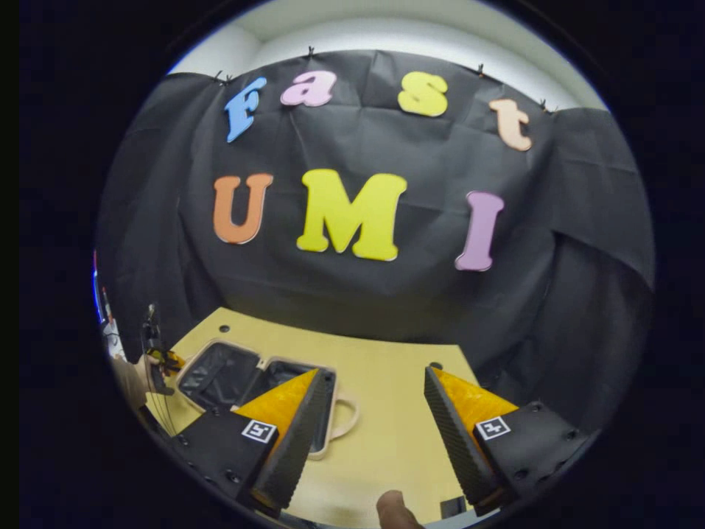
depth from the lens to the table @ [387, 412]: 0.541 m.
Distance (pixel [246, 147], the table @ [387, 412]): 1.166 m.
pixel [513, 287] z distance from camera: 0.777 m.
